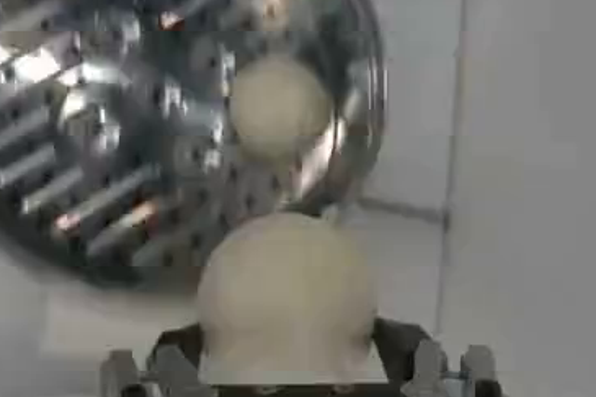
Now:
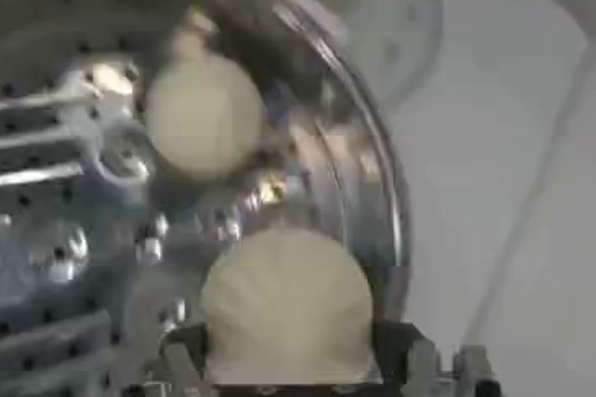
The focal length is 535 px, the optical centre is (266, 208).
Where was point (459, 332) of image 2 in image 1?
[445, 122]
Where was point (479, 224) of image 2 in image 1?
[430, 27]
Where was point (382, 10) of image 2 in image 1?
out of view
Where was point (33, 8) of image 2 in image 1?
out of view
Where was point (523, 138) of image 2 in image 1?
out of view
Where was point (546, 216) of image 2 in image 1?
out of view
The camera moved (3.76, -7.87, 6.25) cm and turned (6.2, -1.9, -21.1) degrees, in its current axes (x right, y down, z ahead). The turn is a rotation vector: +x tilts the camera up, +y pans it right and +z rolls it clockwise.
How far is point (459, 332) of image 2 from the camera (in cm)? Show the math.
In image 1: (445, 122)
Lens distortion: small
Without the rotation = (445, 122) rotated by (-6.2, 1.9, 21.1) degrees = (472, 252)
Disparity in y = 252 − 332 = -80 px
Pixels from centre = 252 − 208 = 44 px
Depth = (focal length × move down − pixels from centre × move ahead) / disparity = (535 × (-7.87) − 44 × 6.25) / (-80) = (-4210.45 − 275) / (-80) = -4485.45 / (-80) = 56.1 cm
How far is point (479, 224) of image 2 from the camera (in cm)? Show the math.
In image 1: (430, 27)
Lens distortion: small
Without the rotation = (430, 27) rotated by (-6.2, 1.9, 21.1) degrees = (489, 159)
Disparity in y = 159 − 224 = -65 px
Pixels from centre = 159 − 208 = -49 px
Depth = (focal length × move down − pixels from centre × move ahead) / disparity = (535 × (-7.87) − (-49) × 6.25) / (-65) = (-4210.45 − (-306.25)) / (-65) = -3904.2 / (-65) = 60.1 cm
